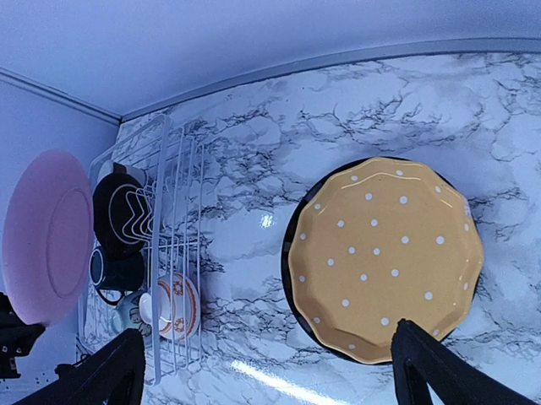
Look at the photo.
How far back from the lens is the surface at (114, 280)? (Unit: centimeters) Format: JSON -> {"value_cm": 46.8}
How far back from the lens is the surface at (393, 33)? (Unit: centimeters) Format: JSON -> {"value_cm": 32.7}
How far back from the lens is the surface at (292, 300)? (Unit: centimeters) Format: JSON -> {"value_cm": 31.9}
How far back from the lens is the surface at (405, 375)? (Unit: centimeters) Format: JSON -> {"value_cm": 8.1}
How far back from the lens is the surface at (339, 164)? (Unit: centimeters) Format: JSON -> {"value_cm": 35.5}
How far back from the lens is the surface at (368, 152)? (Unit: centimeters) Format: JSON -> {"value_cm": 33.4}
